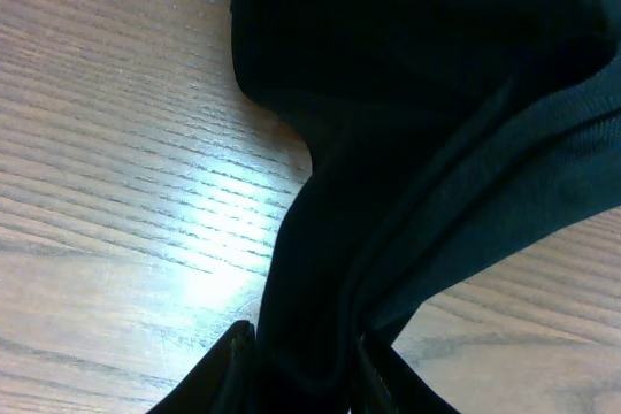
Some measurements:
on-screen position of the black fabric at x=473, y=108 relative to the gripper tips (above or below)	above
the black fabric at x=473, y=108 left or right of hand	right
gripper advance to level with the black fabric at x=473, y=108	3.1 in
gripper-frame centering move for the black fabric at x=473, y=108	right 2.7 in, up 1.7 in
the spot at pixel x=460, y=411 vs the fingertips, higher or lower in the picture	lower
